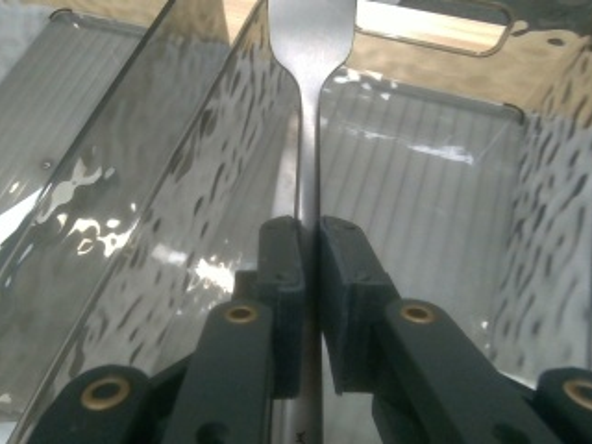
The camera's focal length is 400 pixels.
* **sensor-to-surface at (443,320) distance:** 7 cm
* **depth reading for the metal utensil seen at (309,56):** 9 cm
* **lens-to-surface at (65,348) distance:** 12 cm
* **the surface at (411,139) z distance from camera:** 25 cm
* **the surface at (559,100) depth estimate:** 21 cm
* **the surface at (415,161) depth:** 24 cm
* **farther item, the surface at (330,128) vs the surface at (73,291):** the surface at (330,128)
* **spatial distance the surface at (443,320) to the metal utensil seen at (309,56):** 6 cm
